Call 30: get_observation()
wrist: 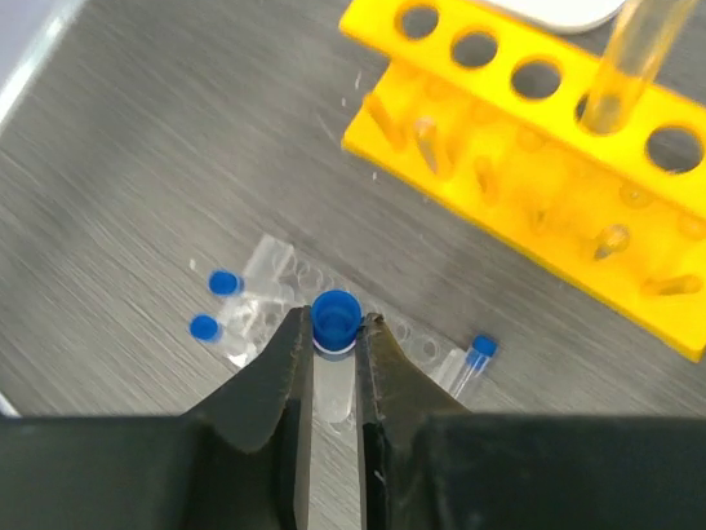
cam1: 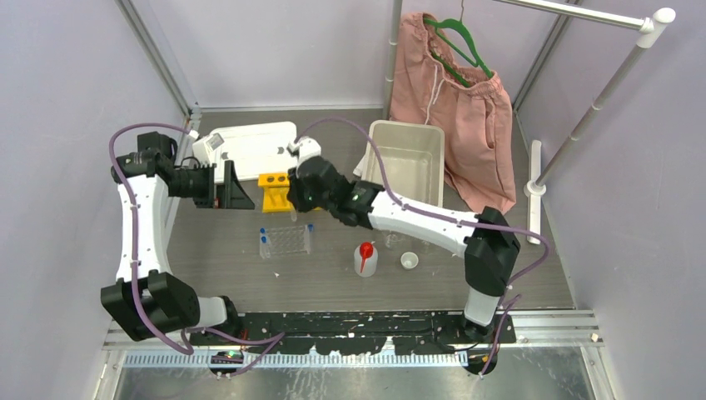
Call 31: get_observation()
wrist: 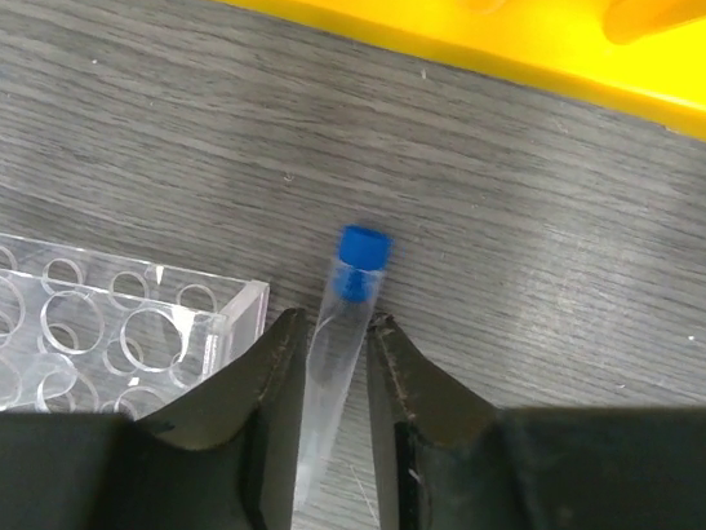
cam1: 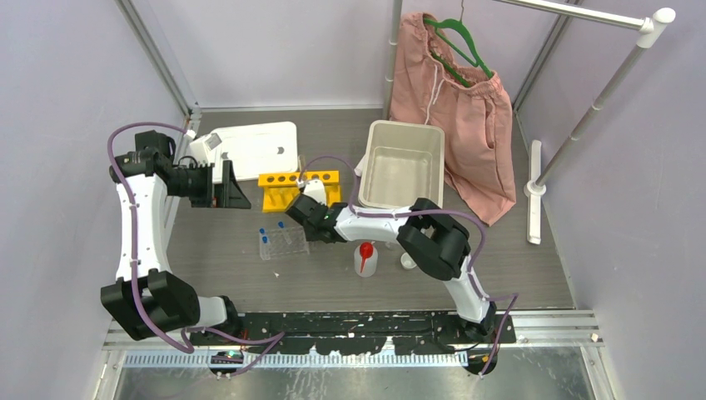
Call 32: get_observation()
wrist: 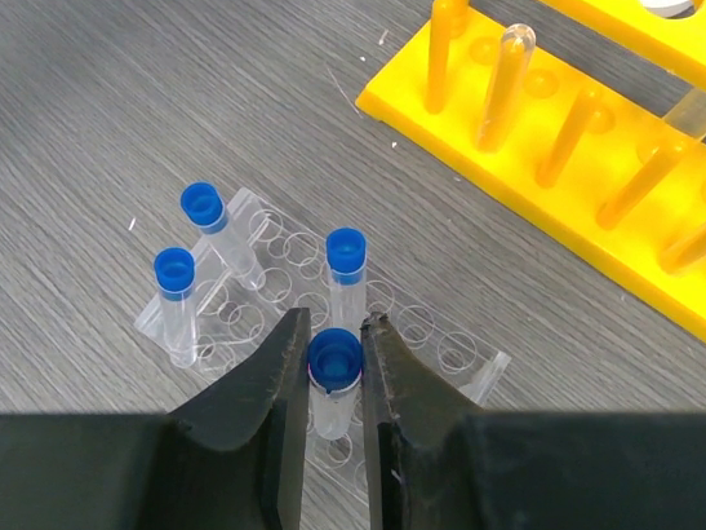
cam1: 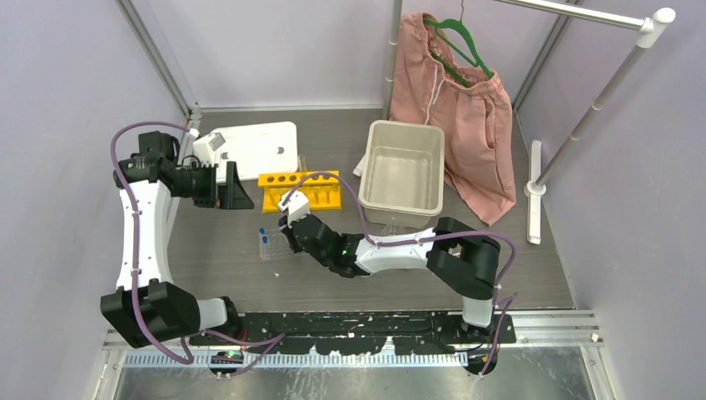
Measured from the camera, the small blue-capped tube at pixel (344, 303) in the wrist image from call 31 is 14.6cm away.
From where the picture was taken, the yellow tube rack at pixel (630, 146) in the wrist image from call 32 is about 25.6cm away.
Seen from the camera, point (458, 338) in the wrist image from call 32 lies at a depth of 24.9cm.
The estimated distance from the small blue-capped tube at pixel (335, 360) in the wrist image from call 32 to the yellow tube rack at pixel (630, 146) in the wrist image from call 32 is 19.9cm.
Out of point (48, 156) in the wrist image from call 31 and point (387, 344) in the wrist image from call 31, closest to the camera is point (387, 344) in the wrist image from call 31.
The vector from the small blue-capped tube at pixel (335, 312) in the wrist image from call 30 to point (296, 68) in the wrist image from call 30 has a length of 28.5cm.
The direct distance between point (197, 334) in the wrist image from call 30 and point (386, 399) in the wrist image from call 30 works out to 20.7cm.
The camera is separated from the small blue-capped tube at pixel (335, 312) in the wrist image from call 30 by 13.6cm.
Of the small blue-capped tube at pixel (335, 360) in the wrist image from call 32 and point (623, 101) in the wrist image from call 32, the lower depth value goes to the small blue-capped tube at pixel (335, 360) in the wrist image from call 32.
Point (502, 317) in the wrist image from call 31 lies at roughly 14.8cm from the camera.
